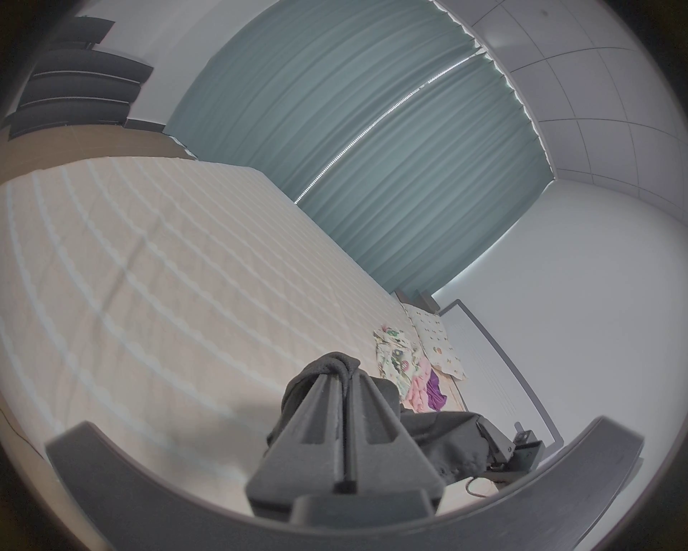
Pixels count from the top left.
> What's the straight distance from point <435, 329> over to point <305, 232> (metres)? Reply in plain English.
The vector from point <435, 329> to point <305, 232> has a length of 1.3 metres.
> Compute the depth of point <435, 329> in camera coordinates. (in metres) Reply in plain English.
The image puts point <435, 329> at a depth of 1.4 metres.
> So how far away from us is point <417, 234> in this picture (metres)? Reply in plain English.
Point <417, 234> is at a depth of 1.7 metres.
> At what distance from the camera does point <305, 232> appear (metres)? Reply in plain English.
Point <305, 232> lies at roughly 1.0 metres from the camera.
